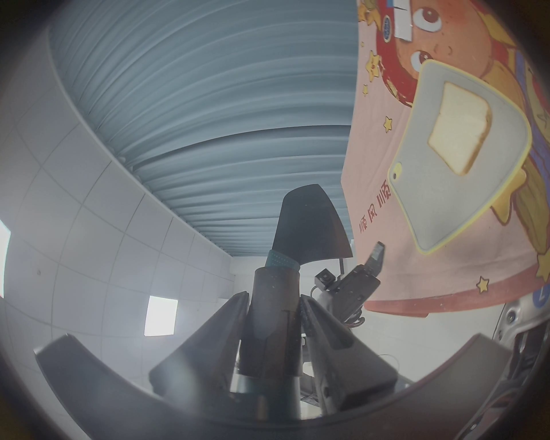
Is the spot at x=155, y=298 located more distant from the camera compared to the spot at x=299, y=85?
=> yes
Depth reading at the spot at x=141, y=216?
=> It's about 1519 millimeters away.
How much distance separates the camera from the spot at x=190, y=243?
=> Estimated at 2383 millimeters.
